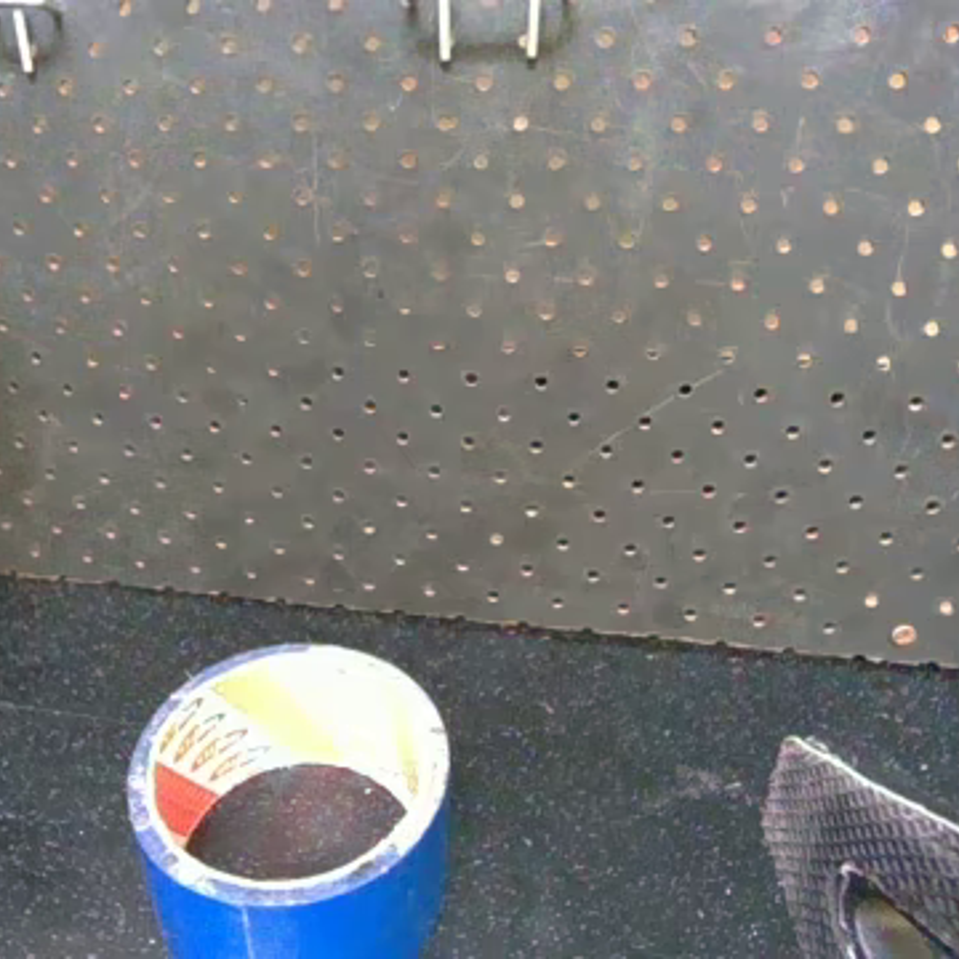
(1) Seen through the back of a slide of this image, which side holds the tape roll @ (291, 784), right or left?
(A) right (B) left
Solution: A
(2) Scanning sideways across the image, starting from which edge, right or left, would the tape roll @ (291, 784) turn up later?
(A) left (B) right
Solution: B
